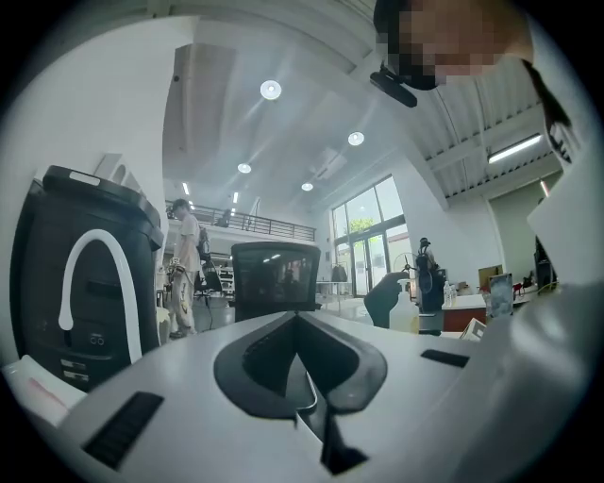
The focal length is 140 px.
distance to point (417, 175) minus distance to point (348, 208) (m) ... -2.89
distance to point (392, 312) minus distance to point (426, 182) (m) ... -1.63
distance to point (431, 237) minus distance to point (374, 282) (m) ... -1.84
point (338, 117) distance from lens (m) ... 3.31
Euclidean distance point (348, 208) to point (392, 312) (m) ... 6.45
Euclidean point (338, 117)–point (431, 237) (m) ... 4.31
